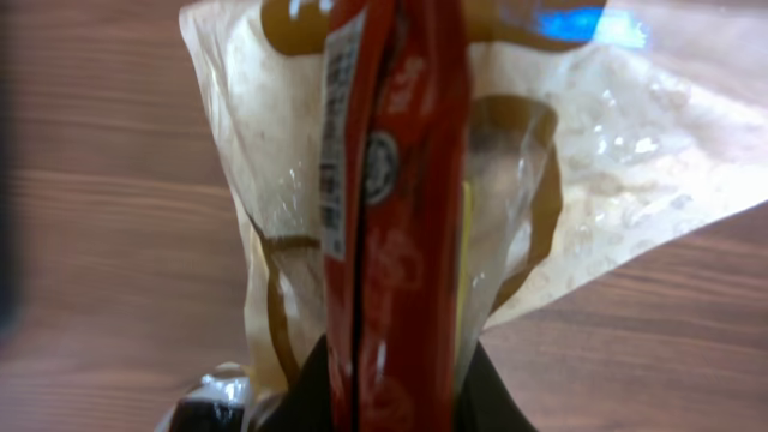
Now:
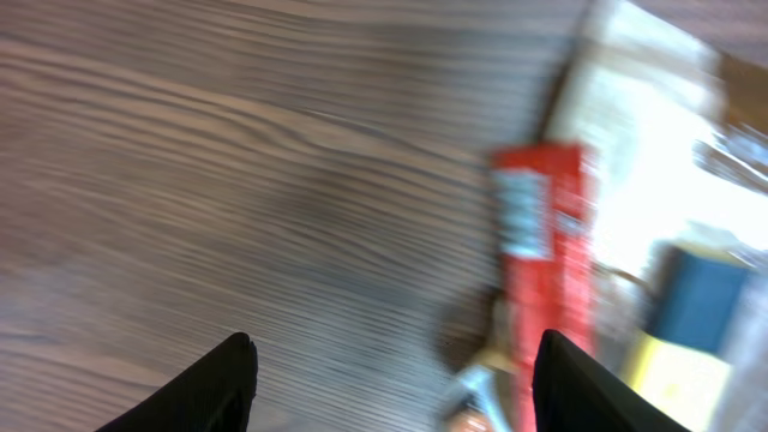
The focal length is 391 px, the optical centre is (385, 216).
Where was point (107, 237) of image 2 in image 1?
[127, 288]
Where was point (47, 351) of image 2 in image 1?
[87, 378]
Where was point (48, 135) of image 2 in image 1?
[83, 227]
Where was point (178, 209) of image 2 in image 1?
[174, 261]
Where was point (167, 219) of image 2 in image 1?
[167, 269]
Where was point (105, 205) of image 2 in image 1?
[124, 267]
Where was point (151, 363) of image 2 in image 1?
[164, 371]
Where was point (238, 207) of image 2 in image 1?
[213, 253]
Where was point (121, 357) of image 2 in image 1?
[142, 371]
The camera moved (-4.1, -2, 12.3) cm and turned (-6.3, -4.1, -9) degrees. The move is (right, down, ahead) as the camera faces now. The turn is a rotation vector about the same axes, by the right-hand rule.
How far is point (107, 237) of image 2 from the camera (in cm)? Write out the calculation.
In image 1: (127, 288)
Lens distortion: small
Corrected for the turn = (127, 288) rotated by (6.3, 4.1, 9) degrees = (163, 205)
Disparity in x = 163 - 107 = 56 px
Pixels from centre = 163 - 385 = -222 px
Depth = (focal length * move right - pixels from centre * move ahead) / disparity = (391 * (-4.1) - (-222) * 12.3) / 56 = (-1603.1 - (-2730.6)) / 56 = 1127.5 / 56 = 20.1 cm
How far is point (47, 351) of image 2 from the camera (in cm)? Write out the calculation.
In image 1: (87, 378)
Lens distortion: small
Corrected for the turn = (87, 378) rotated by (6.3, 4.1, 9) degrees = (121, 281)
Disparity in x = 121 - 47 = 74 px
Pixels from centre = 121 - 385 = -264 px
Depth = (focal length * move right - pixels from centre * move ahead) / disparity = (391 * (-4.1) - (-264) * 12.3) / 74 = (-1603.1 - (-3247.2)) / 74 = 1644.1 / 74 = 22.2 cm
